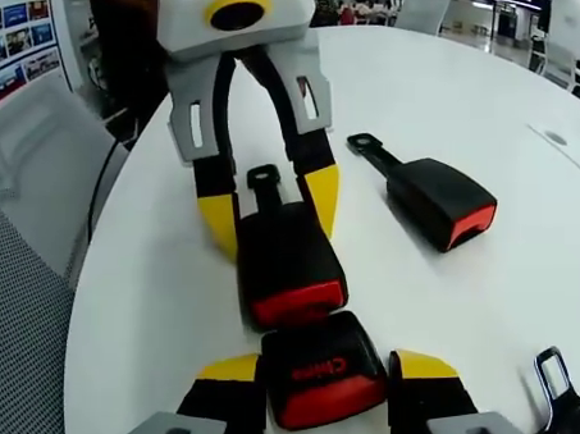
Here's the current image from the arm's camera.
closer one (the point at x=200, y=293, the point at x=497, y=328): the point at x=497, y=328
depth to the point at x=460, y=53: 65.4 cm
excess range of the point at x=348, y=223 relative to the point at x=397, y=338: 6.3 cm
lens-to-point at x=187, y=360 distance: 12.6 cm
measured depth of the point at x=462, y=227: 13.7 cm
